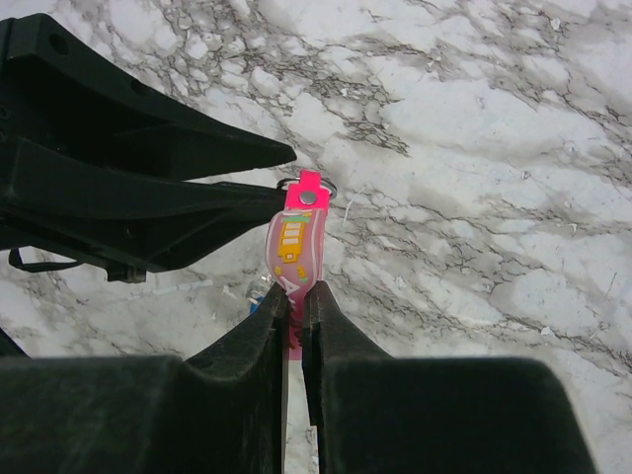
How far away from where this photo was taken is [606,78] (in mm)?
342

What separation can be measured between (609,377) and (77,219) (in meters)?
0.37

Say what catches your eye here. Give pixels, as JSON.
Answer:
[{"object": "keyring", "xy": [296, 232]}]

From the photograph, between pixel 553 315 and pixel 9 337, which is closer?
pixel 553 315

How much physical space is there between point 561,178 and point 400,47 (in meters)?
0.19

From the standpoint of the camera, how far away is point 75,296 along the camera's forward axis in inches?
15.35

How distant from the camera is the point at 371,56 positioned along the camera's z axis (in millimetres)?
383

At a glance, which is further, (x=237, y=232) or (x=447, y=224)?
(x=447, y=224)

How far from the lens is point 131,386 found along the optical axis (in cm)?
3.2

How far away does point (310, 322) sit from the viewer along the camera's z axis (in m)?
0.10

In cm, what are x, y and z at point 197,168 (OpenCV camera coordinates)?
(-6.4, -3.7, 20.5)

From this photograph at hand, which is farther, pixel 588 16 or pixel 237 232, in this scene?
pixel 588 16

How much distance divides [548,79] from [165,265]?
36.3 cm

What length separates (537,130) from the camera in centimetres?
34.4

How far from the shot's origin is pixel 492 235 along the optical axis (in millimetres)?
334

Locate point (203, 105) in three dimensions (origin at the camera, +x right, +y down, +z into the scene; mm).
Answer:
(-119, -140, 405)

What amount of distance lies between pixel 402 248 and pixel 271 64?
0.23 metres

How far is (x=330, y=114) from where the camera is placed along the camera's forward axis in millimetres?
379
